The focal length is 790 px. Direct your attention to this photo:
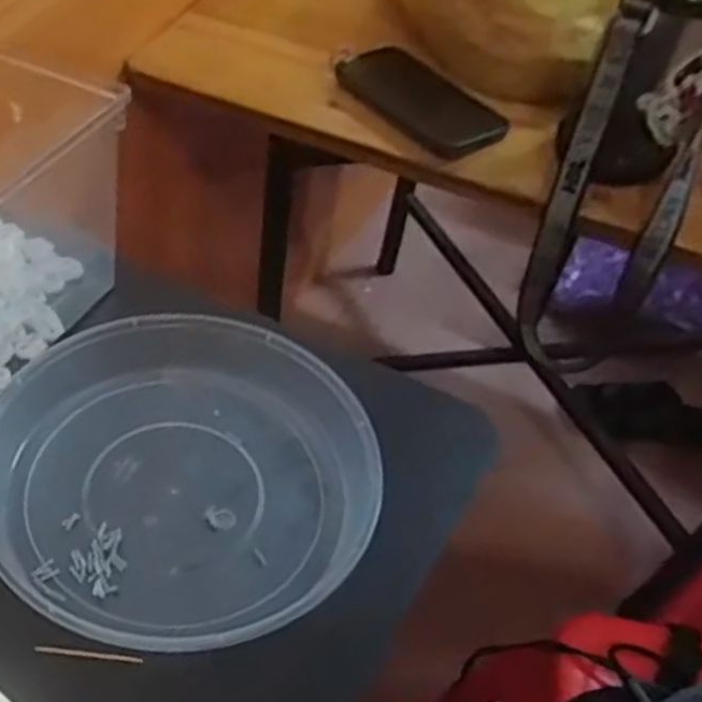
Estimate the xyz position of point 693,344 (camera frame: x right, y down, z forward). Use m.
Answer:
(0.615, 0.016, 1.753)

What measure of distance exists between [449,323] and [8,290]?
1.243 m

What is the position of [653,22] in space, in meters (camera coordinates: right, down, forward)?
(0.193, -0.216, 0.681)

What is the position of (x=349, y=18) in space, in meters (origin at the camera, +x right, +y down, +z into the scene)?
(-0.020, -0.364, 1.021)

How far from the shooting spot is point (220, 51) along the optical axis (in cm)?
90.2

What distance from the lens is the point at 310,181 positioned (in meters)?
1.830

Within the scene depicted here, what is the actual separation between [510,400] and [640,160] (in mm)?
825

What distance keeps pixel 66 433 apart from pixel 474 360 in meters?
1.155

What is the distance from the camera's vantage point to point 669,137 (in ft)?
2.471

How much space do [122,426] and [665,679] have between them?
539mm

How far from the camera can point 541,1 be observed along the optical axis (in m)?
0.807

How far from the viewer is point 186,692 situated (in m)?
0.474

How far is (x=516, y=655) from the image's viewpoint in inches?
31.29

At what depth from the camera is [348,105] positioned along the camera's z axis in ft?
2.779

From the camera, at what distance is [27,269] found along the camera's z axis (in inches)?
23.03

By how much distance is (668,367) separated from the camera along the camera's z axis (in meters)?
1.816

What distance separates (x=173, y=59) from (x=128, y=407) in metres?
0.509
